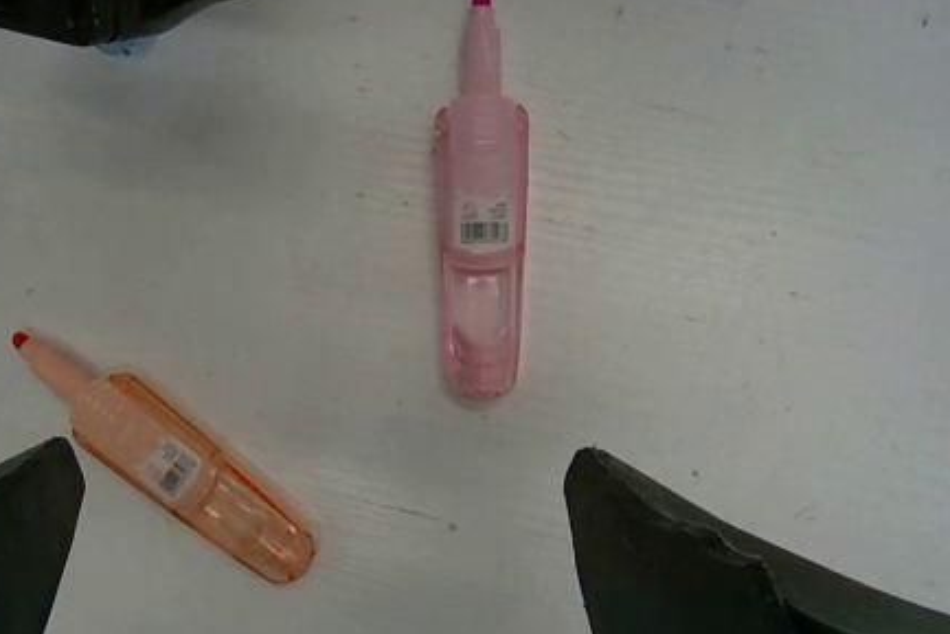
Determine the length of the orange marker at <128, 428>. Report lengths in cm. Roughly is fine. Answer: 12 cm
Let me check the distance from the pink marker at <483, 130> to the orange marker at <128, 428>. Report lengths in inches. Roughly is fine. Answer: 5 in
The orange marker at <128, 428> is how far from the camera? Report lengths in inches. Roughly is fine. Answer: 10 in
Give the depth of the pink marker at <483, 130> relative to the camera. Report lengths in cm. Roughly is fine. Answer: 24 cm
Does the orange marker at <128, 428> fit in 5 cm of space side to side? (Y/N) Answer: Y
